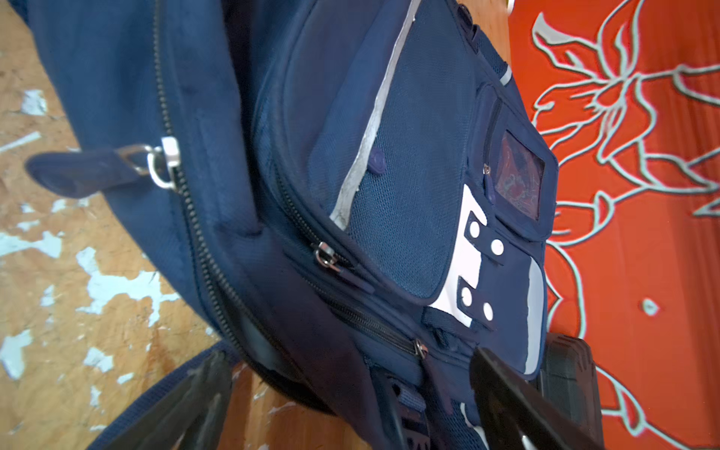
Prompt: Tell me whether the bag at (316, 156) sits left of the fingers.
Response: yes

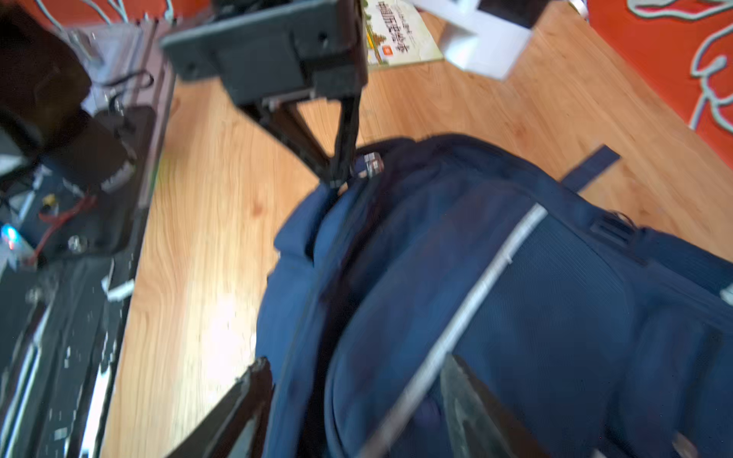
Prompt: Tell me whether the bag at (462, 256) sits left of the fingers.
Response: no

